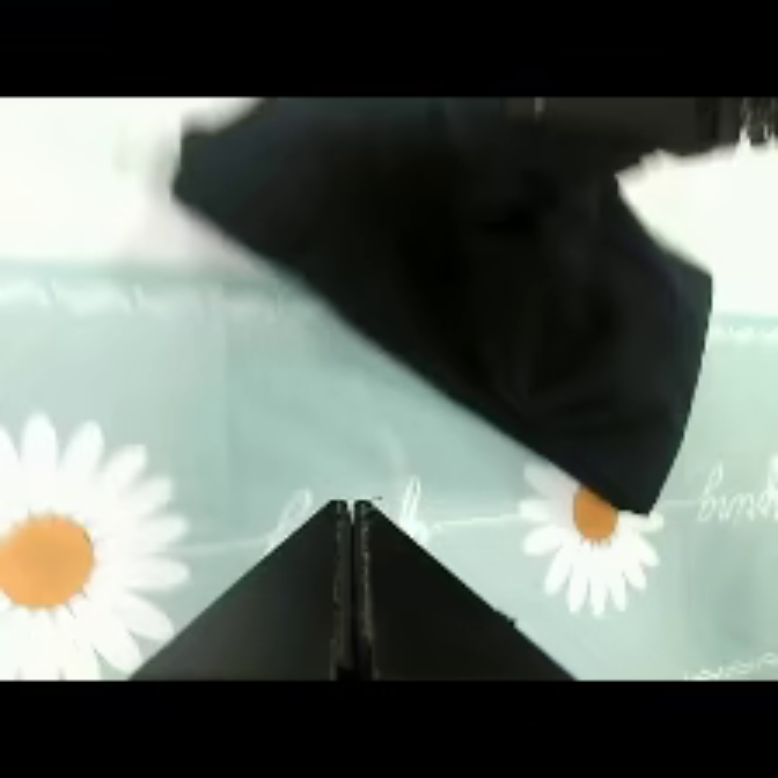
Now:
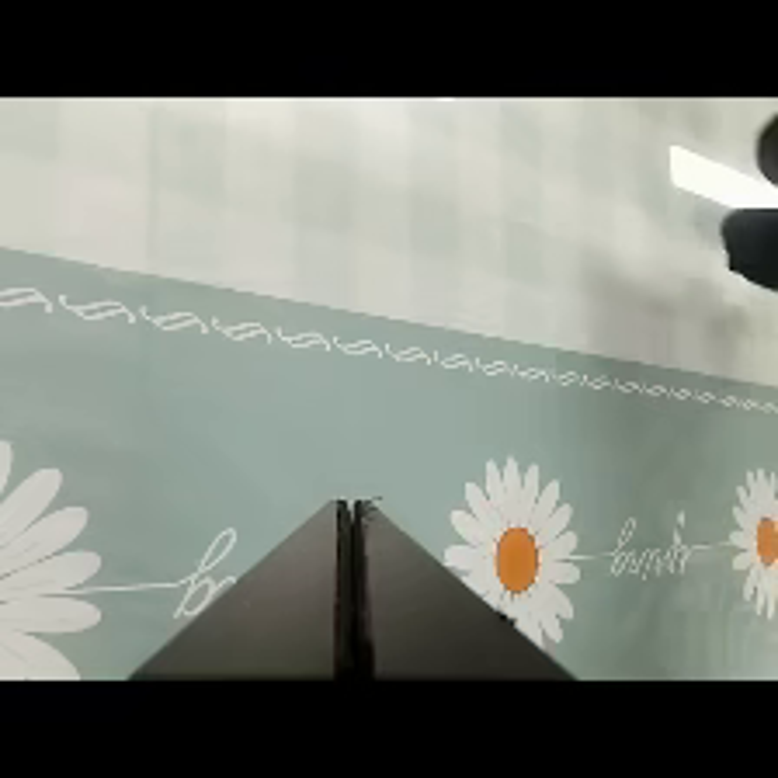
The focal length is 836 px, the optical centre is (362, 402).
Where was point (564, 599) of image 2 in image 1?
[648, 546]
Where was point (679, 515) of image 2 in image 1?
[772, 459]
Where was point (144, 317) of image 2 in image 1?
[215, 309]
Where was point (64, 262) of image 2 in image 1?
[140, 265]
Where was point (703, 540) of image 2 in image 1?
out of view
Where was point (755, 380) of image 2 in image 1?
out of view
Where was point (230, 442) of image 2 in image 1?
[303, 415]
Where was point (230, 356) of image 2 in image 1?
[298, 336]
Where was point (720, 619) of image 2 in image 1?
out of view
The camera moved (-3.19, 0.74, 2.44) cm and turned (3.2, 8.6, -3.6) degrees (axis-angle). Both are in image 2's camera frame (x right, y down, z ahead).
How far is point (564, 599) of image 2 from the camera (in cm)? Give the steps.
Match in image 1: (648, 546)
Lens distortion: small
Without the rotation = (648, 546) rotated by (-3.2, -8.6, 3.6) degrees = (506, 602)
Parallax in x = 506 - 564 = -58 px
Pixels from centre = 506 - 362 = 144 px
Depth = (focal length · move right - pixels from centre · move ahead) / parallax = (836 · (-3.19) - 144 · 2.44) / (-58) = (-2666.84 - 351.36) / (-58) = -3018.2 / (-58) = 52.0 cm
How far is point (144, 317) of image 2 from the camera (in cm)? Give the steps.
Match in image 1: (215, 309)
Lens distortion: small
Without the rotation = (215, 309) rotated by (-3.2, -8.6, 3.6) degrees = (87, 340)
Parallax in x = 87 - 144 = -57 px
Pixels from centre = 87 - 362 = -275 px
Depth = (focal length · move right - pixels from centre · move ahead) / parallax = (836 · (-3.19) - (-275) · 2.44) / (-57) = (-2666.84 - (-671)) / (-57) = -1995.84 / (-57) = 35.0 cm
